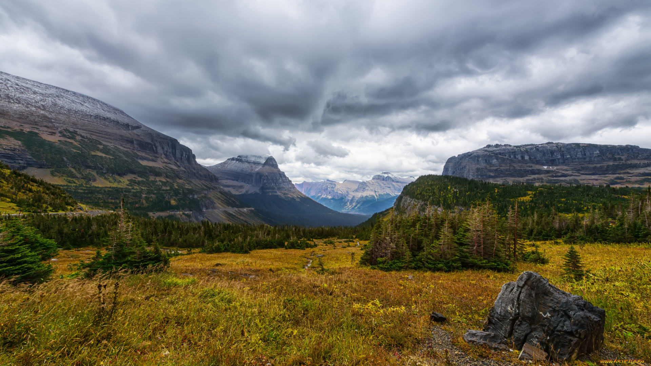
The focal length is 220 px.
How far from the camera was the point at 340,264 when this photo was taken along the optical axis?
37094mm

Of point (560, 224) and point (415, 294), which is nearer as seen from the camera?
point (415, 294)

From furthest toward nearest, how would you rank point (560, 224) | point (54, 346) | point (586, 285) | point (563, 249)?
1. point (560, 224)
2. point (563, 249)
3. point (586, 285)
4. point (54, 346)

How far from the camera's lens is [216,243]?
2280 inches

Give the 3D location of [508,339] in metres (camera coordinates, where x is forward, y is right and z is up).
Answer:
(8.21, 6.84, -5.84)

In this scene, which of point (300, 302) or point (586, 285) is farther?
point (586, 285)

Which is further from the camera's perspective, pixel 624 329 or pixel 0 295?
pixel 624 329

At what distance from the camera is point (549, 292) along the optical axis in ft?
26.4

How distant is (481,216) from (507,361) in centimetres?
2156

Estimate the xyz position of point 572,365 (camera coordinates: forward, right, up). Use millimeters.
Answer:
(6371, 7142, -5297)

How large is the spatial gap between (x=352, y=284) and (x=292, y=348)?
10.4 m

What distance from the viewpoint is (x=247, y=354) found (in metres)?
5.94

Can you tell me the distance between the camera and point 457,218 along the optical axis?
33.9 m

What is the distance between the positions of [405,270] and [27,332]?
88.9ft

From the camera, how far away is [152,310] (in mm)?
8023

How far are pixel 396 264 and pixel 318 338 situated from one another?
70.6 feet

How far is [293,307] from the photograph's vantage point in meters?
10.0

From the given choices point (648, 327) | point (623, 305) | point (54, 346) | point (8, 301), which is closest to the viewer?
point (54, 346)

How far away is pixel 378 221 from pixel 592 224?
46.8 m

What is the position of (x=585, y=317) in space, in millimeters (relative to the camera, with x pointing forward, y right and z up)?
(6957, 8228, -4240)

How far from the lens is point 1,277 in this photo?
1010 cm

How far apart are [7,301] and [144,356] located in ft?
16.5

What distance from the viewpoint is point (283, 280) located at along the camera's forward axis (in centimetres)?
1612
